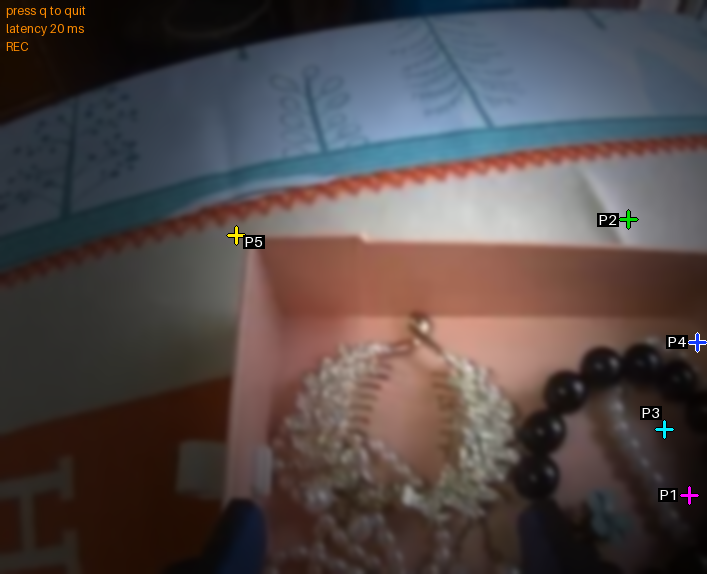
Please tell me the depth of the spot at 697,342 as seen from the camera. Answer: Close to 19.0 cm.
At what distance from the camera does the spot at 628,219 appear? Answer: Close to 22.8 cm.
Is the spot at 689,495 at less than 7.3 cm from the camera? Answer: No
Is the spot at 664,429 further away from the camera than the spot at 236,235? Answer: No
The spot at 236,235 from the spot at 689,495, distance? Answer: About 20.0 cm, straight-line.
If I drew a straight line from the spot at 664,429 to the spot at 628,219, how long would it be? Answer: Somewhere around 9.8 cm.
